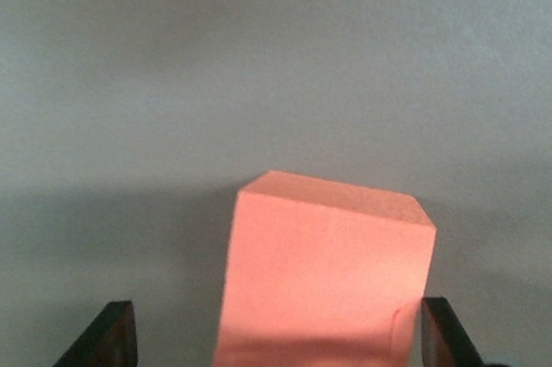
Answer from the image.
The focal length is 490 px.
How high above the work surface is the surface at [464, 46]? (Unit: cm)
about 0.0 centimetres
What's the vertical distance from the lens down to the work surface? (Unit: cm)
about 19.7 centimetres
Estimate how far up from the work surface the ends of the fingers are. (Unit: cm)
about 3.7 centimetres
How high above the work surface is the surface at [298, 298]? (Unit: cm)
about 5.3 centimetres
